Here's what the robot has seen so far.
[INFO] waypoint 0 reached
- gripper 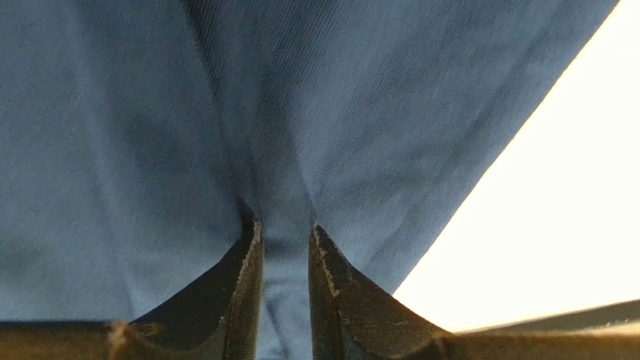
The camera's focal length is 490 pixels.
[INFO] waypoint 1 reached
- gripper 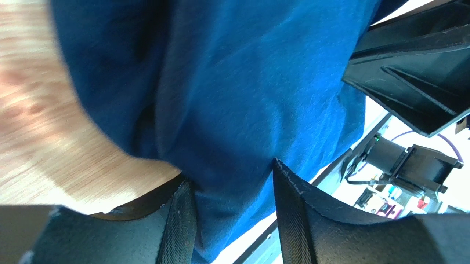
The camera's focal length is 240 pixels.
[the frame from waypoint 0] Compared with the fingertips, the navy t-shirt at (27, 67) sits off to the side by 5.5 cm to the left.
